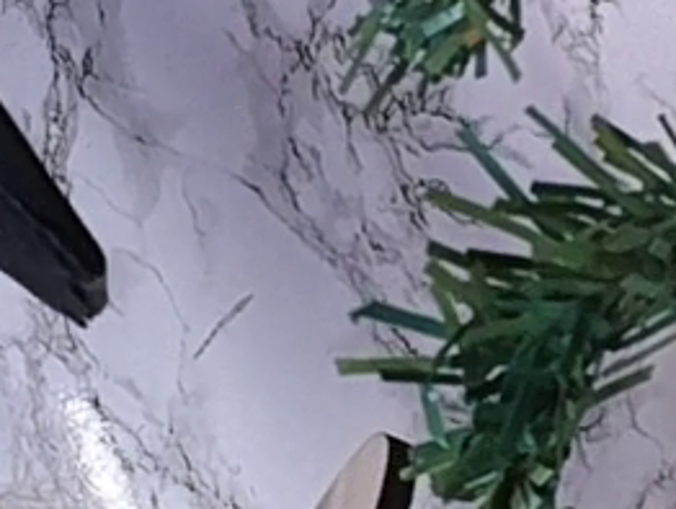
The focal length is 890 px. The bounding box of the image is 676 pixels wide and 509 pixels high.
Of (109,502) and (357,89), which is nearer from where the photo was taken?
(109,502)

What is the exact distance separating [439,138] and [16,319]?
167 millimetres

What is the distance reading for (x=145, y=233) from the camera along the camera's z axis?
0.316m

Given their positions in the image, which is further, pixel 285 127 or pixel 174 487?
pixel 285 127

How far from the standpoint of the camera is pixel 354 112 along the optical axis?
0.320 meters

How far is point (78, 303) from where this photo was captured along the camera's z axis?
0.101 m

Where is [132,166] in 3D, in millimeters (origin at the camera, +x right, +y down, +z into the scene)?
(-77, -33, 329)

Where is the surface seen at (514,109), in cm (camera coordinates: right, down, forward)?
(6.3, -5.0, 30.8)

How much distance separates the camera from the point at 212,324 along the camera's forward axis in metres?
0.298

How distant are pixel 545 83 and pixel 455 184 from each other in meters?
0.051

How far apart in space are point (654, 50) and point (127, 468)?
235 mm

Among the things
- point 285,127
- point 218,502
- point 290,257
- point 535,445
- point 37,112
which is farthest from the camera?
point 37,112

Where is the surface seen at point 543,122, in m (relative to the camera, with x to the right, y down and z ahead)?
(0.072, -0.045, 0.304)

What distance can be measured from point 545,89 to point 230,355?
14.4cm

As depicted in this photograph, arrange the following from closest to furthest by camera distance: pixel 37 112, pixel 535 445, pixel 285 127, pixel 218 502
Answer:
pixel 535 445 < pixel 218 502 < pixel 285 127 < pixel 37 112

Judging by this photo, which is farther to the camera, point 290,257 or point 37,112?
point 37,112

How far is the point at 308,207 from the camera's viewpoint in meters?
0.309

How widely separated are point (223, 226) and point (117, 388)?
0.222 ft

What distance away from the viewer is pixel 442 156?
12.07 inches

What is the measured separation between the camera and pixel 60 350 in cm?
30.4

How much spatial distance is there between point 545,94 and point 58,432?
0.680ft

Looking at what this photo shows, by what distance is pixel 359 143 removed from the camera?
0.315 m

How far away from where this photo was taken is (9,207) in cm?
9.3
